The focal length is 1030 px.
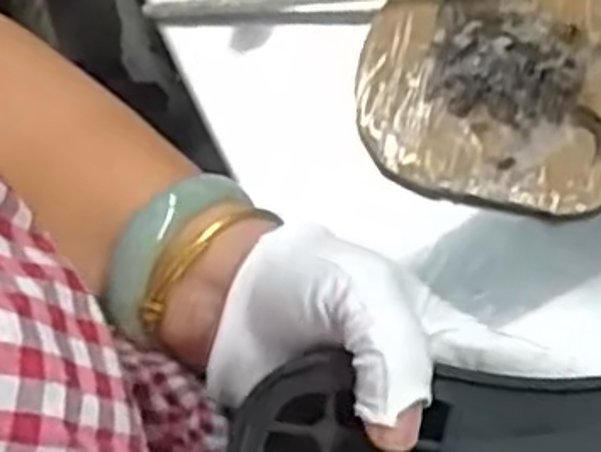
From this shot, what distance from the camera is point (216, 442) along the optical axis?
0.597m

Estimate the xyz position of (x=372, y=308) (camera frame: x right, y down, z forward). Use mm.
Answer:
(22, 25, 309)

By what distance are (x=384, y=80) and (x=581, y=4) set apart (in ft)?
0.354

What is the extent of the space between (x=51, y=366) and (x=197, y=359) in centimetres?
9.6

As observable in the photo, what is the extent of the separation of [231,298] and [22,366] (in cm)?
8.6

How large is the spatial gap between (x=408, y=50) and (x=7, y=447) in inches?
12.20

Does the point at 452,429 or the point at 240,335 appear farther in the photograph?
the point at 240,335

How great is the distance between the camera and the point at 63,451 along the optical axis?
0.939 ft

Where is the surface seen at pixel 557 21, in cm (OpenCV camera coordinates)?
(13.0, -10.4, 51.3)

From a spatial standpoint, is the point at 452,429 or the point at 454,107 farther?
the point at 454,107

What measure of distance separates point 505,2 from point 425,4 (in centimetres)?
4.2

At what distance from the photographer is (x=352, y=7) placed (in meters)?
0.541

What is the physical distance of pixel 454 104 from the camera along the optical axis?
499 millimetres

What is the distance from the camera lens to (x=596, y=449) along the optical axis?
30.4 centimetres

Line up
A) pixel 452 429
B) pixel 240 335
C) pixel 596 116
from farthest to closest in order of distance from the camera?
1. pixel 596 116
2. pixel 240 335
3. pixel 452 429

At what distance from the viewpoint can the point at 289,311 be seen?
0.329 m

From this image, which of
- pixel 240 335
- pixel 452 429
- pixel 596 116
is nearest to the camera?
pixel 452 429

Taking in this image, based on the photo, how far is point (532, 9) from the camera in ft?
1.694

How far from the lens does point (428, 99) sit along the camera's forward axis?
0.502 metres

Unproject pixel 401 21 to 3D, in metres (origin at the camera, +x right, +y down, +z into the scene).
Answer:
(0.053, -0.106, 0.533)

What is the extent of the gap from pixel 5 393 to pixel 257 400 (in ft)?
0.263

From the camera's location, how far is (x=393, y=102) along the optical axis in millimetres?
502
